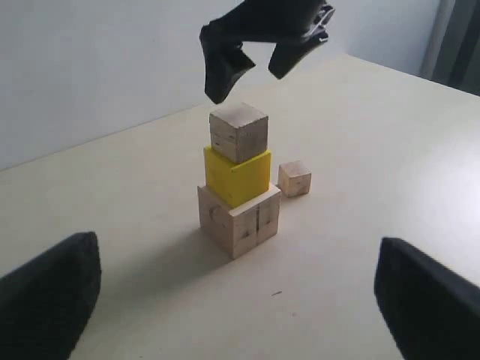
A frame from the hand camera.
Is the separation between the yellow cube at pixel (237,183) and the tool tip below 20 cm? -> no
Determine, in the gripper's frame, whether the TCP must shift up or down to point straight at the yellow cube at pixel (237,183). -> down
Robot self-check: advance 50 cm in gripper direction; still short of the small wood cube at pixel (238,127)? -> no
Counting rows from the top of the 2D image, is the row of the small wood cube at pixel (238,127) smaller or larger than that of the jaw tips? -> smaller
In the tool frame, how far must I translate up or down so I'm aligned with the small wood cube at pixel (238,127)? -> 3.2 cm down
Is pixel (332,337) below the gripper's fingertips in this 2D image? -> yes
